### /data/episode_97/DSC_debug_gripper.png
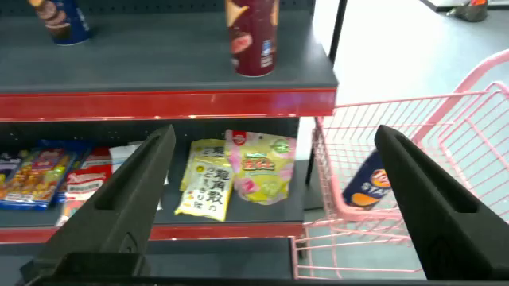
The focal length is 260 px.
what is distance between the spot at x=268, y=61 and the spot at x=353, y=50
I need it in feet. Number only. 8.3
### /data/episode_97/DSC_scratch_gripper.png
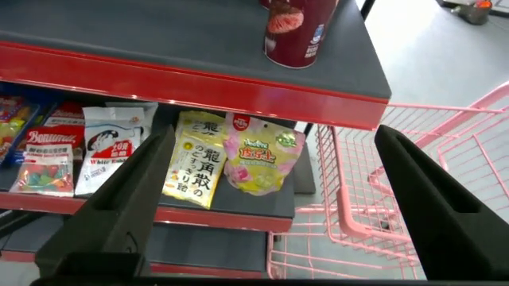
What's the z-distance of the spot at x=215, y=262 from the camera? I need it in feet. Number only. 3.0
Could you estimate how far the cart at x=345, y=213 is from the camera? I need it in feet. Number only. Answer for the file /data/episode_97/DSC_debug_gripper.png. 1.5
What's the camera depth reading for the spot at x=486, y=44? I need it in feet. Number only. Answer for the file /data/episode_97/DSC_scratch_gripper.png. 8.9
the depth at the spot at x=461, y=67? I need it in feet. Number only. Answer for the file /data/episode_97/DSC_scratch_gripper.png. 7.9
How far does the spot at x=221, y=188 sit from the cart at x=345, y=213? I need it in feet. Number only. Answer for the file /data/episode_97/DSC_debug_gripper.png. 1.2
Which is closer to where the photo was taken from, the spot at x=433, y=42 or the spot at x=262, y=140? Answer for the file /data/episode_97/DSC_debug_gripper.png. spot at x=262, y=140
